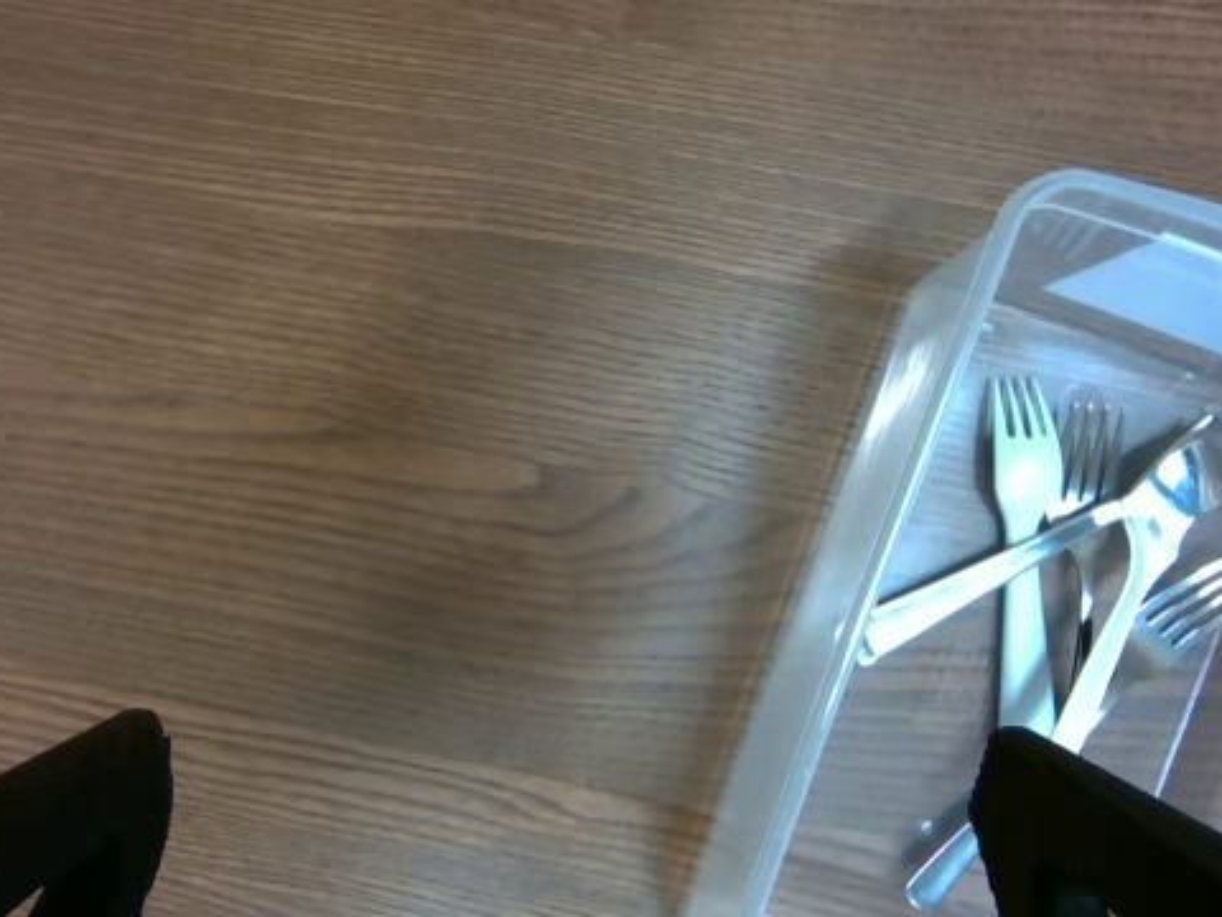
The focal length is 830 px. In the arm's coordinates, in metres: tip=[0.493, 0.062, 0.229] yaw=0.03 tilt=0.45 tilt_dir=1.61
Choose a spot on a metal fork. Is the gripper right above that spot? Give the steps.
Metal fork: at (1182, 615)
Spot straight below the gripper: (580, 544)
Offset right in the image ~ 0.238 m
Offset up in the image ~ -0.025 m
Image right, in the arm's axes = (cos(yaw), sin(yaw)) = (cos(0.03), sin(0.03)) = (1.000, 0.030)
Image up, in the arm's axes = (-sin(yaw), cos(yaw)) = (-0.030, 1.000)
Move = offset right * image right + offset up * image up = 0.238 * (1.000, 0.030) + (-0.025) * (-0.030, 1.000) = (0.239, -0.018) m
Goal = tip + move = (0.493, 0.062) + (0.239, -0.018) = (0.732, 0.044) m
Length of the move = sqrt(0.239**2 + (-0.018)**2) = 0.240 m
Lined up (within 0.02 m)? 0.240 >= 0.02, so no
